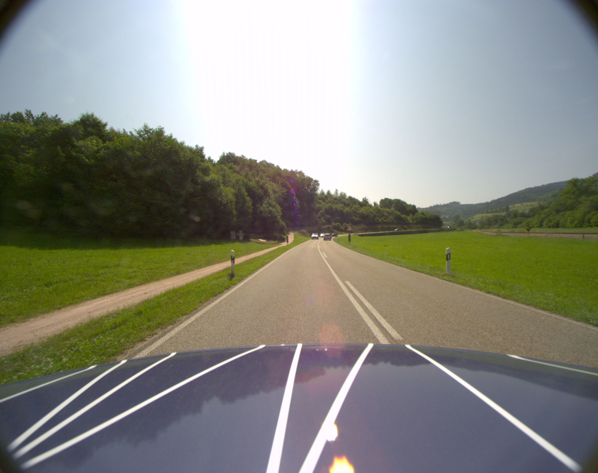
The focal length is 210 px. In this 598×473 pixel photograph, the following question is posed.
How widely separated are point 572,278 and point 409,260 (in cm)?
751

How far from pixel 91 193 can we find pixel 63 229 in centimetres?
625

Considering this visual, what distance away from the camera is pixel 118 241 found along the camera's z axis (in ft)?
73.6

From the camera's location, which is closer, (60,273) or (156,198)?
(60,273)

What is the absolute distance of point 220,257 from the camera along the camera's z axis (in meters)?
16.3

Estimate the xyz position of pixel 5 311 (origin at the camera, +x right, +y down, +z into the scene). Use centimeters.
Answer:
(-733, 179, 522)

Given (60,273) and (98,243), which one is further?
(98,243)

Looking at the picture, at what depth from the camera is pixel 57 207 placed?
26875 mm

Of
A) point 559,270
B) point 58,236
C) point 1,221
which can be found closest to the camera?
point 559,270

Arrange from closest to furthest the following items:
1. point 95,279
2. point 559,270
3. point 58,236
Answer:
point 95,279
point 559,270
point 58,236

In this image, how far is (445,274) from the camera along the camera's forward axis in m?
8.99

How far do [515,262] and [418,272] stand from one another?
8436mm

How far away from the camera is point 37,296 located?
20.0 feet

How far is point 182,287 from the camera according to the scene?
759 centimetres

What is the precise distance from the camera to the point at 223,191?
35835 mm

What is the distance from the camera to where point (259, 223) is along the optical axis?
4598 cm

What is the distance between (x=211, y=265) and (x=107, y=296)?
20.0 feet

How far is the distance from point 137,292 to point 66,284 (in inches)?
106

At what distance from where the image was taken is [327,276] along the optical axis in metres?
8.74

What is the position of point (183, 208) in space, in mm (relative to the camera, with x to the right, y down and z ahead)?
(-15843, -4040, 28468)

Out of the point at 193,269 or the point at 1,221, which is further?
the point at 1,221

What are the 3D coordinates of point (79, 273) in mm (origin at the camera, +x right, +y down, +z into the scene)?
(-9209, 1437, 8762)

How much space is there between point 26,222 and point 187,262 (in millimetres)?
28908
